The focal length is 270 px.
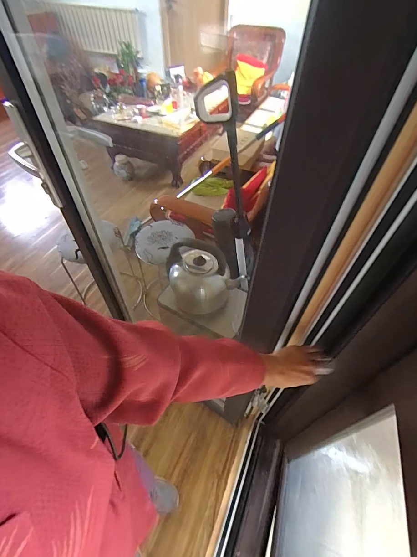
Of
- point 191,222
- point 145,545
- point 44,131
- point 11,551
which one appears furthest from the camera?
point 191,222

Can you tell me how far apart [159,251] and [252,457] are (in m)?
0.934

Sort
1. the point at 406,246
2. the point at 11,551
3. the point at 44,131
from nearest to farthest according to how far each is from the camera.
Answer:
the point at 11,551 → the point at 406,246 → the point at 44,131

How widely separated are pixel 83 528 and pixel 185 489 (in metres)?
1.067

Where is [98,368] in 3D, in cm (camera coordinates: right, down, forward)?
(-9.8, 8.0, 23.9)

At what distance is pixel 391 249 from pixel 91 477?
0.426 metres

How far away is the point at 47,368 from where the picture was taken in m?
0.180

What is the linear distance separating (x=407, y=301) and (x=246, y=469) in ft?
3.265

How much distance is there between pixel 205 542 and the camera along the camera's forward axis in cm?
92.7

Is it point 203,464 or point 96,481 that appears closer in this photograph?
point 96,481

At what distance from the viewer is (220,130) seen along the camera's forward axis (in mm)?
2482

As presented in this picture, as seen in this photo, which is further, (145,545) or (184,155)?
(184,155)

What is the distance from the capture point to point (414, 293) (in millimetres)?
390

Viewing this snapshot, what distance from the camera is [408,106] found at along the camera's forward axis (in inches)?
10.08

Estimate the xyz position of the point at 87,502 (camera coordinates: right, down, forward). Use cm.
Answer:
(-8.4, 15.5, 18.6)

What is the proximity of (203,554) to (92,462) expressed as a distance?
107.4cm

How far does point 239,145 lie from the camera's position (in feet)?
5.296

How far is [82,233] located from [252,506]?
1.118m

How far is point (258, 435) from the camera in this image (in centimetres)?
111.6

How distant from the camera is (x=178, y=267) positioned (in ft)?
3.234

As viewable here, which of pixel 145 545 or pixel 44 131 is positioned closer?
pixel 44 131

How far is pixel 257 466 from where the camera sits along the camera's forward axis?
105.9 centimetres

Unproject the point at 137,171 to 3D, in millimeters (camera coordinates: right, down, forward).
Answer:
(-637, -958, 2400)
